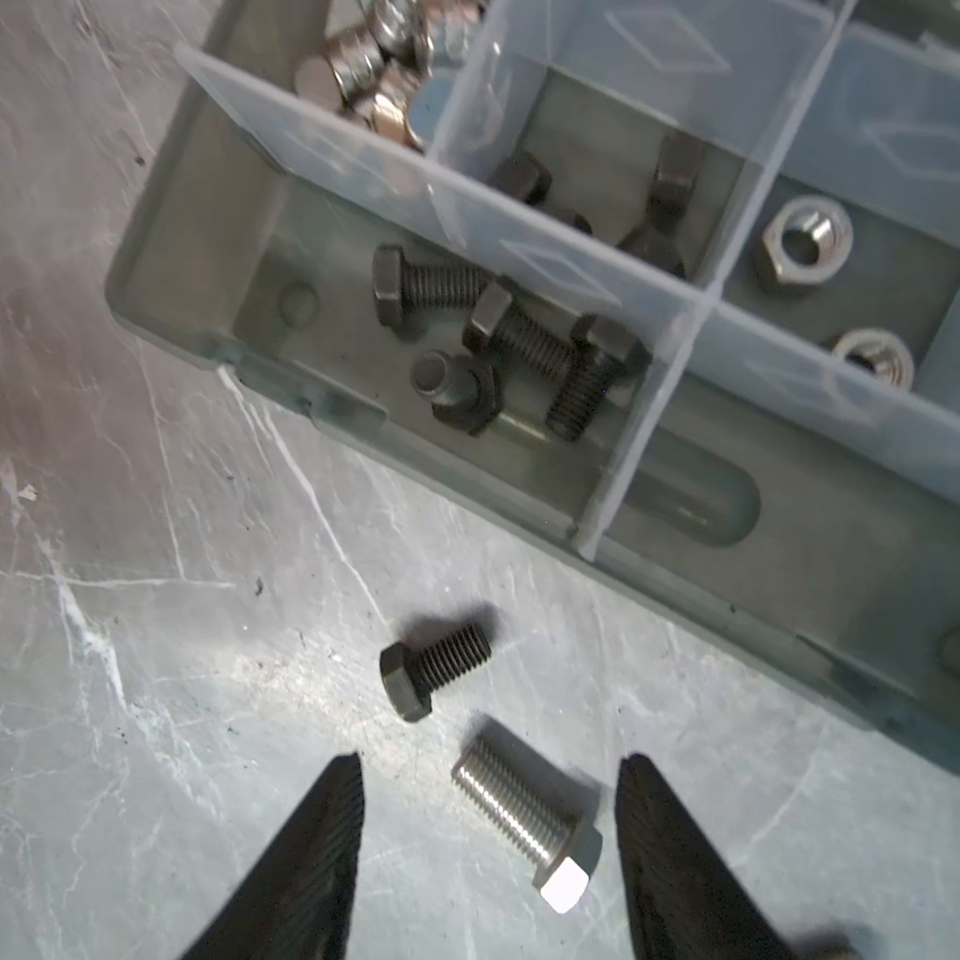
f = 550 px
Counting sideways only, which of the silver bolt near (557, 840) or the black screw near (406, 286) sits farther from the right side of the frame?
Answer: the black screw
In 'from the camera, the black screw near (406, 286) is on the ___ of the dark hex-head bolt near (612, 353)', which option is incorrect, left or right?
Answer: right
Tearing strips off a print of this image starting at its bottom, which of the dark hex-head bolt near (612, 353) or the silver bolt near (557, 840) is torn away first?
Answer: the silver bolt
